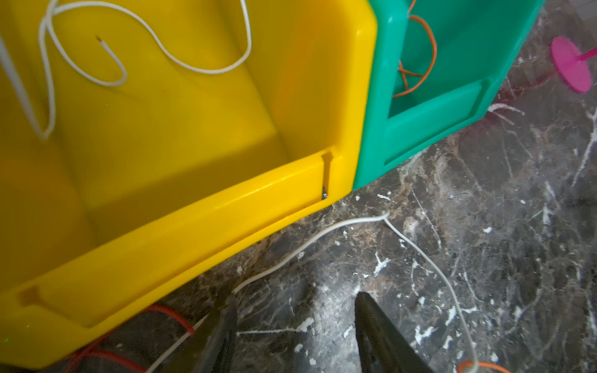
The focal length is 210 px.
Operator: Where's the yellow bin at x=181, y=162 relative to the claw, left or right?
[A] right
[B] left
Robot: B
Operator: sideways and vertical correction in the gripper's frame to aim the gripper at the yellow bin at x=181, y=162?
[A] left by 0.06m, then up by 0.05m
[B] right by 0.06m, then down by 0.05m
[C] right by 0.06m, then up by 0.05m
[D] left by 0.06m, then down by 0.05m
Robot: A
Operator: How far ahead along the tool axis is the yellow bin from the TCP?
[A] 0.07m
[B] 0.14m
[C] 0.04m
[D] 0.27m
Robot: C
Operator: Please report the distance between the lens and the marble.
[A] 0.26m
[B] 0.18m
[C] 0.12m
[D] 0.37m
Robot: B
